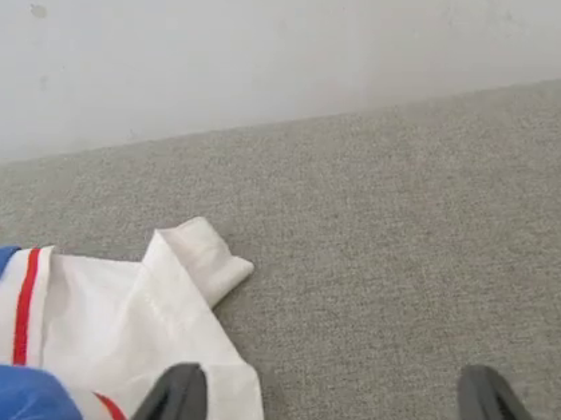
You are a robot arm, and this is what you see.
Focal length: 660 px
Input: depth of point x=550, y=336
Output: Approx. 21.9 cm
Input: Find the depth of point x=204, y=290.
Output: Approx. 25.6 cm
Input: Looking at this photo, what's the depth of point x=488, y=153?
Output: Approx. 32.1 cm
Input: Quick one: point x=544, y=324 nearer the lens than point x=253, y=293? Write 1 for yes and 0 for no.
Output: 1
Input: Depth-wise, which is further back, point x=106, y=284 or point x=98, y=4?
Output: Point x=98, y=4
